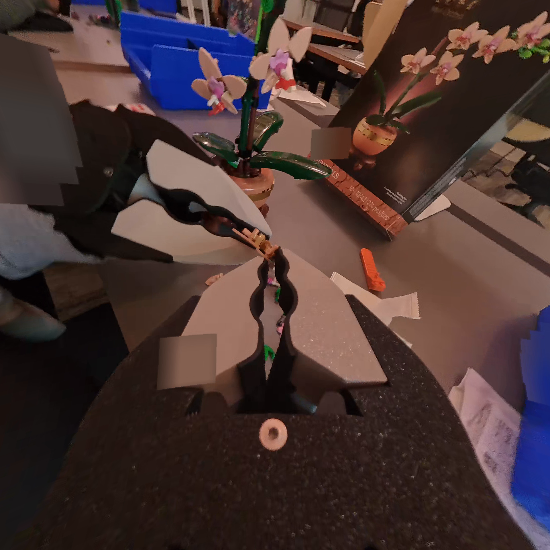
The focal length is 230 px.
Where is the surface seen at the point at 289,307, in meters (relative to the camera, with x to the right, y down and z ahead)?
(0.006, 0.014, 0.099)

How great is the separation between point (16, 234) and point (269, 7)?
234mm

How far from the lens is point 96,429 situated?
0.175 feet

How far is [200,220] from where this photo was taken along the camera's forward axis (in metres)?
0.175

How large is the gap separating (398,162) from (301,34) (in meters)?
0.199

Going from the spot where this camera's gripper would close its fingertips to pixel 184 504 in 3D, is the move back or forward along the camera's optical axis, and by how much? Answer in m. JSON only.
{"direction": "back", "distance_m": 0.103}

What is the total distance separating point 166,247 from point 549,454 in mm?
305

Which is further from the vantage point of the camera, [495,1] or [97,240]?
[495,1]

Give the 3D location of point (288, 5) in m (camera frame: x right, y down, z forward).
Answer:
(0.249, -5.156, 4.416)

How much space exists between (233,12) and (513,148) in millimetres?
3746

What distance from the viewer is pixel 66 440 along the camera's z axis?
20.8 centimetres

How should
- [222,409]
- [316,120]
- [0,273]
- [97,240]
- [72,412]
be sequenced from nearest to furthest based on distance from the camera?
[222,409]
[97,240]
[0,273]
[72,412]
[316,120]

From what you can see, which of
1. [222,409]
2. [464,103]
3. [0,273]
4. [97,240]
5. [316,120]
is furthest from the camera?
[316,120]

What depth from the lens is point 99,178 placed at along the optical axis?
0.137 m

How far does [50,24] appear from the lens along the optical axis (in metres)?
0.618

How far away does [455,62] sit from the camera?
10.45 inches

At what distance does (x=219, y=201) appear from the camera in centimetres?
14.4

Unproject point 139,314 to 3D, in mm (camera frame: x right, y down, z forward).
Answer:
(-122, 36, 209)

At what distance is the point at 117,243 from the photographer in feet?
0.457

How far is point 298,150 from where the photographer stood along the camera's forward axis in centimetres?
49.3

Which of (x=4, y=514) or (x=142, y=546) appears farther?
(x=4, y=514)

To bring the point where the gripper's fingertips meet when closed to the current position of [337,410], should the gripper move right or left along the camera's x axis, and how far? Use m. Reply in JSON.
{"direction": "right", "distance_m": 0.017}

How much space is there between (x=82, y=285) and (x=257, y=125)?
1.048m

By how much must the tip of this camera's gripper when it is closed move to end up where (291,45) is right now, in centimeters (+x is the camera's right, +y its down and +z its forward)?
(1.3, -15.4, 2.3)

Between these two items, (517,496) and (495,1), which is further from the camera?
(495,1)

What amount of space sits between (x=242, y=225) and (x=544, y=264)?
548 millimetres

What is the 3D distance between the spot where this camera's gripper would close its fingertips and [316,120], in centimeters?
65.7
